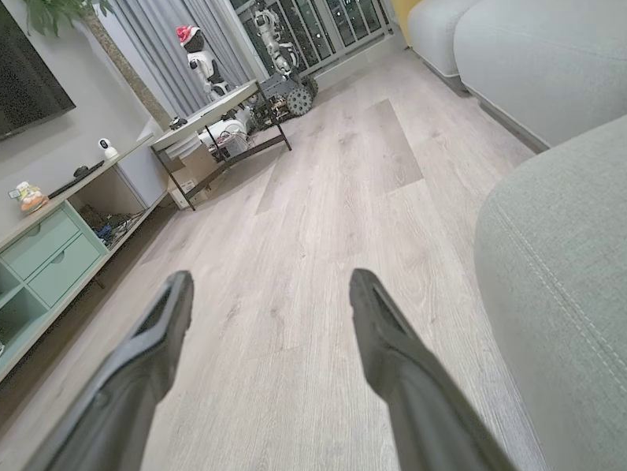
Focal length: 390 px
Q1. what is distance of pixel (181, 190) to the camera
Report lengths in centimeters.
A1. 229.9 centimeters.

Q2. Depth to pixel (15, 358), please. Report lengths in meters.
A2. 1.309 meters.

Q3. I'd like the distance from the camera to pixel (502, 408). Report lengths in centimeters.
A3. 63.0 centimeters.

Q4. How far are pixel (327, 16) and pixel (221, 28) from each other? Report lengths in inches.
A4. 38.0 inches.

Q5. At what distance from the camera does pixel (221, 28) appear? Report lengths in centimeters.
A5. 342.0 centimeters.

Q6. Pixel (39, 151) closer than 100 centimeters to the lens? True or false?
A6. False.

